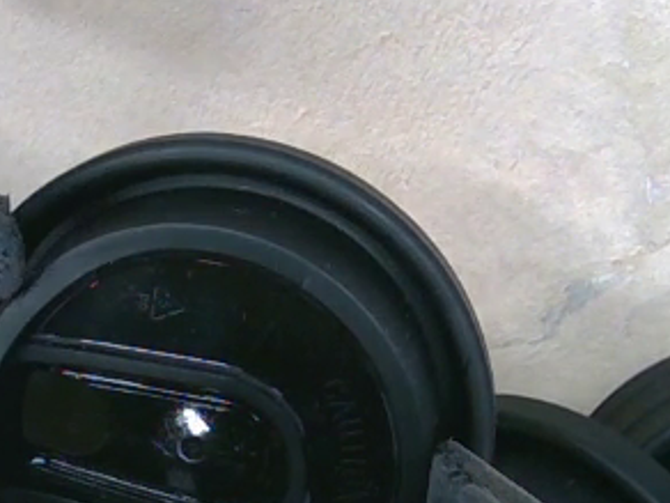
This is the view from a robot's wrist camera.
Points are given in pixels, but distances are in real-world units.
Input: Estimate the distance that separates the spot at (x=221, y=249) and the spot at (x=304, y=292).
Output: 0.013 m
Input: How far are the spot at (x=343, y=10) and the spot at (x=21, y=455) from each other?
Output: 0.131 m
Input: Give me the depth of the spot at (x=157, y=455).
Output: 0.143 m
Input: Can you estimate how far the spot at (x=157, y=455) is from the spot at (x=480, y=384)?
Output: 0.048 m
